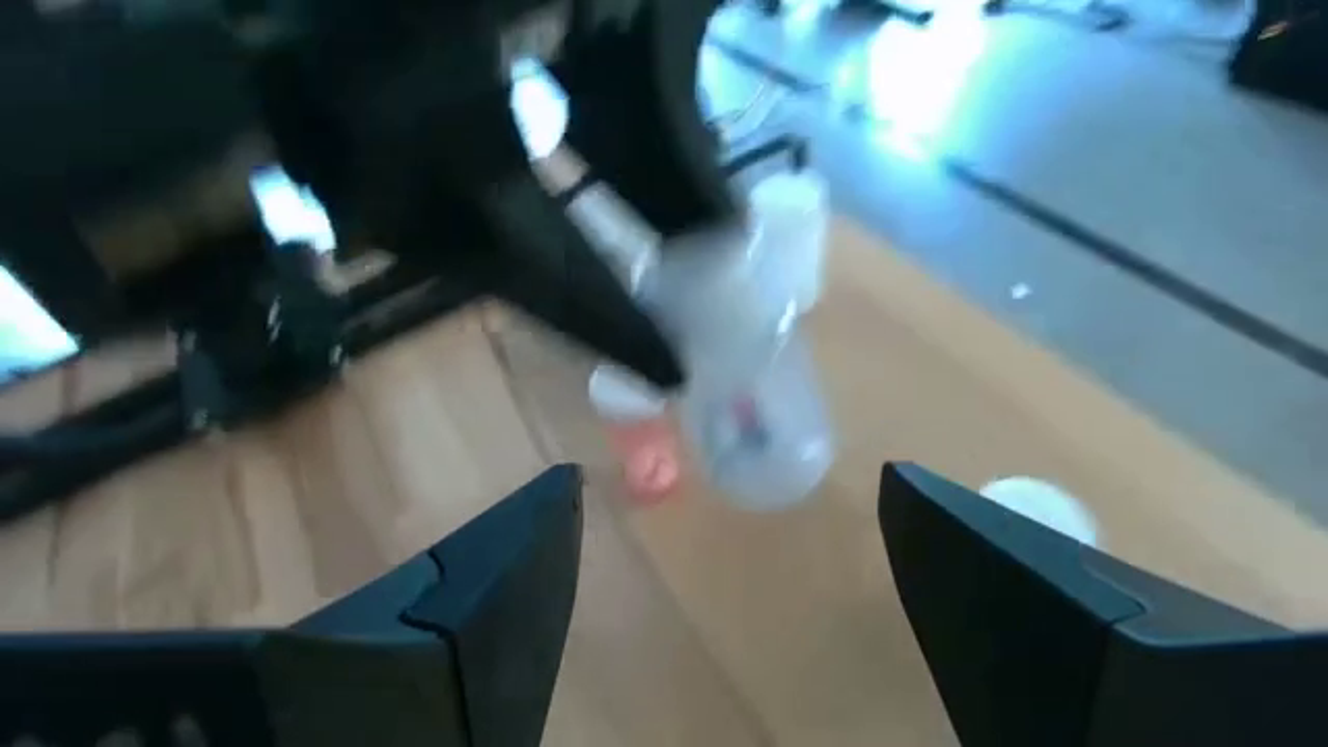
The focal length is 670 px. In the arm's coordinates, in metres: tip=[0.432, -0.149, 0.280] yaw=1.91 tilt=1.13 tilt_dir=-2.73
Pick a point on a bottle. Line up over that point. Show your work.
Bottle: pixel (754, 418)
Spot straight below the gripper: (774, 740)
Offset right in the picture ≈ 0.003 m
Offset up in the picture ≈ 0.041 m
Picture right, in the arm's axes = (cos(yaw), sin(yaw)) = (cos(1.91), sin(1.91)) = (-0.333, 0.943)
Picture up, in the arm's axes = (-sin(yaw), cos(yaw)) = (-0.943, -0.333)
Move = offset right · picture right + offset up · picture up = 0.003 · (-0.333, 0.943) + 0.041 · (-0.943, -0.333) = (-0.040, -0.011) m
Target = tip + move = (0.432, -0.149) + (-0.040, -0.011) = (0.392, -0.160) m
Length of the move = √((-0.040)² + (-0.011)²) = 0.041 m
Lined up to begin with (within 0.02 m)? 0.041 ≥ 0.02, so no
